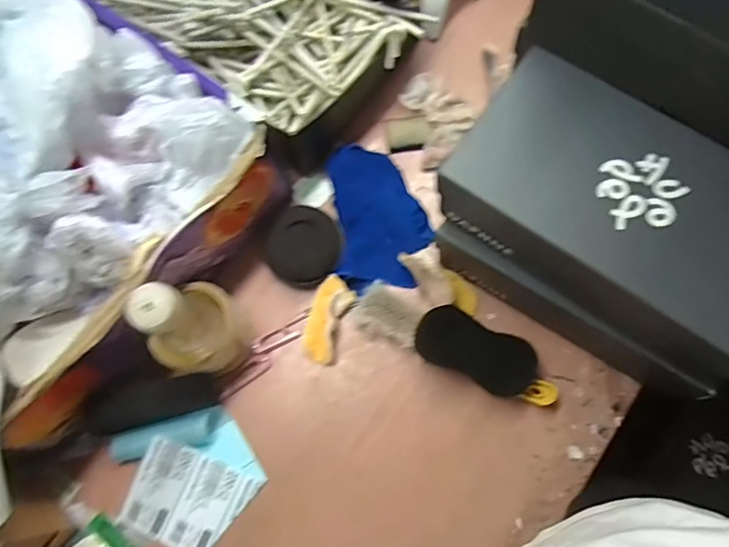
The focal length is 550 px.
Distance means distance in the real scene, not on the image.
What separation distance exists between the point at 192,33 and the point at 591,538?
604 mm

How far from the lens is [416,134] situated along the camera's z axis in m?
0.68

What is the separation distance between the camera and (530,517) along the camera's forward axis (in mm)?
544

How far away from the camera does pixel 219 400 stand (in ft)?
2.00

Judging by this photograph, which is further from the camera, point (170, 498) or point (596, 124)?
point (170, 498)

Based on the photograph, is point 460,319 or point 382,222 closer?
point 460,319

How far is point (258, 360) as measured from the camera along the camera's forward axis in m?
0.62

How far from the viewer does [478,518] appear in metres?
0.55

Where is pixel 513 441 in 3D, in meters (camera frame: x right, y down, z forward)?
(0.158, 0.177, 0.566)

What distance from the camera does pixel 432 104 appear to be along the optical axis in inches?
27.09

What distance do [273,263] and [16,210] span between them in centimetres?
24.2

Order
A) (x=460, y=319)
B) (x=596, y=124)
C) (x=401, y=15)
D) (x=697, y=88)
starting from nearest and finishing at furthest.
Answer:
(x=697, y=88) < (x=596, y=124) < (x=460, y=319) < (x=401, y=15)

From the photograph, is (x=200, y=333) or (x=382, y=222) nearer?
(x=200, y=333)

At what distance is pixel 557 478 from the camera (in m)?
0.56

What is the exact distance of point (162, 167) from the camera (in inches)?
22.51

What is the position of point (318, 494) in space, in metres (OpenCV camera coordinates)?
(-0.047, 0.236, 0.580)

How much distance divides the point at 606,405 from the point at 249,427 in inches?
15.29

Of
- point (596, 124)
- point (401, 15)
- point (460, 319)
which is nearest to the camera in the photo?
point (596, 124)

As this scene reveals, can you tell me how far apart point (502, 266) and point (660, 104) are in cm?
19.5

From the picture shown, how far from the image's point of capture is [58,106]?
0.48 meters

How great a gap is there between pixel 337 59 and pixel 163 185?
0.23 metres

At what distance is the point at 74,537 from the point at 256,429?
0.21 m

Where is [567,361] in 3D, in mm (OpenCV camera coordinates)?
(224, 97, 589)
